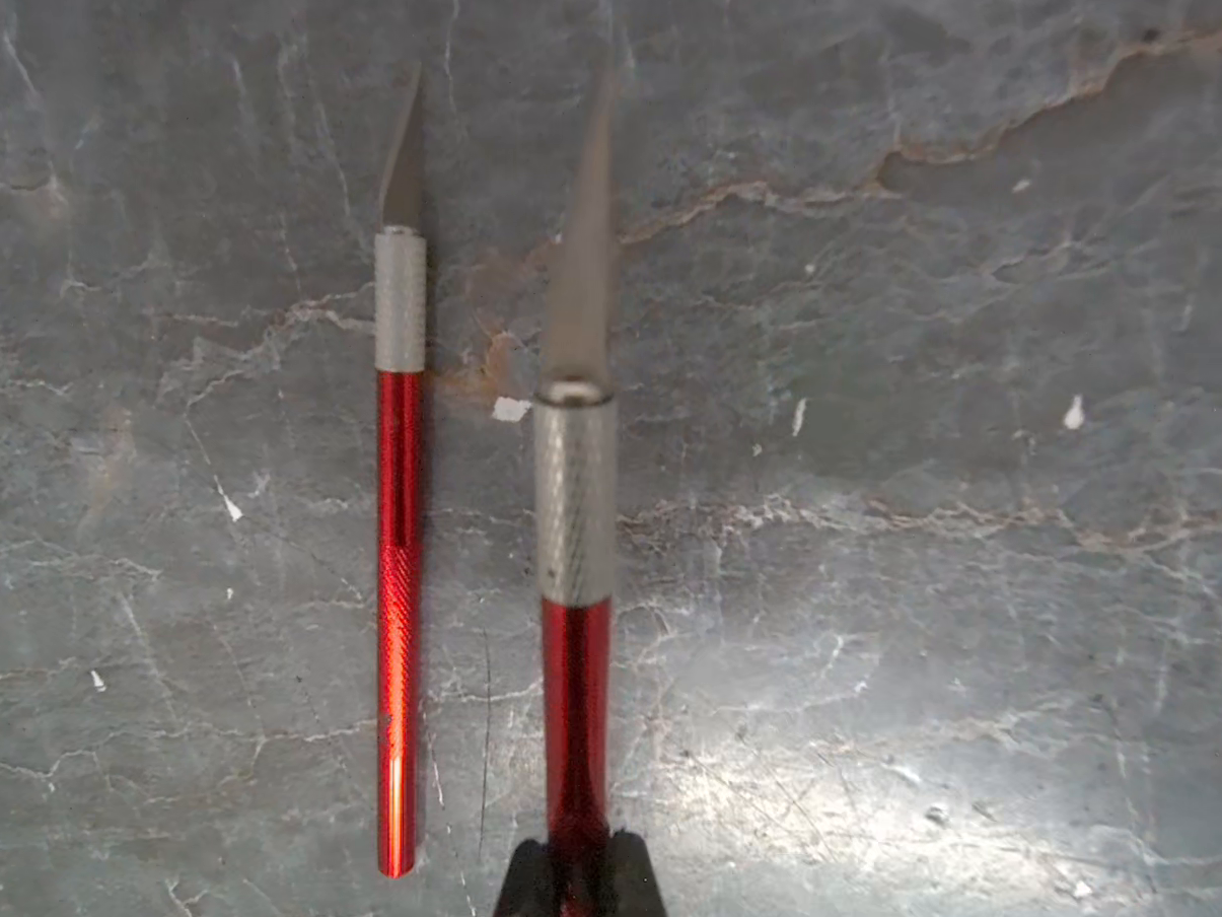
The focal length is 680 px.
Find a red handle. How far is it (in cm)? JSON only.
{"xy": [396, 383], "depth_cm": 11.1}
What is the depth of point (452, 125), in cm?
10.6
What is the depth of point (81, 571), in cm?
13.9
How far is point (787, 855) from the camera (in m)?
0.127
